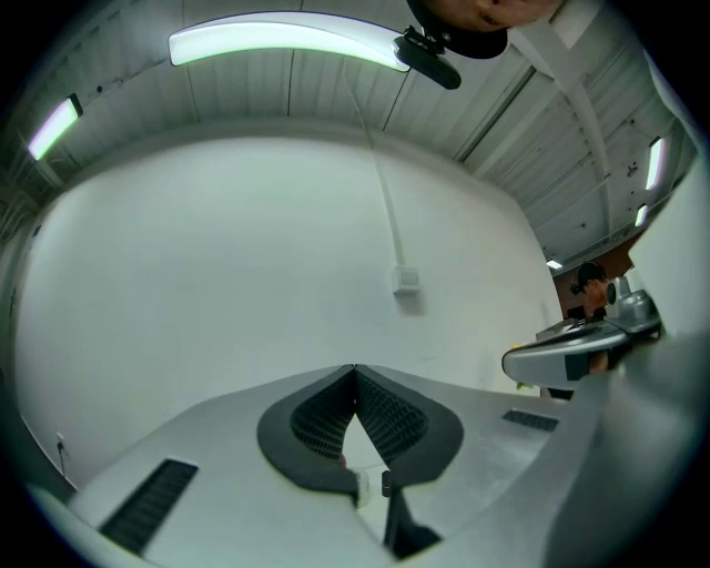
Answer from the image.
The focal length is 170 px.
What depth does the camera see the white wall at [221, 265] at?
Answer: Approximately 43.0 cm.
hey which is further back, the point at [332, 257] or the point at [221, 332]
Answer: The point at [332, 257].
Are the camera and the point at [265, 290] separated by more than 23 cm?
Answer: Yes.
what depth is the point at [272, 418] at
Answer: Approximately 4.9 cm.
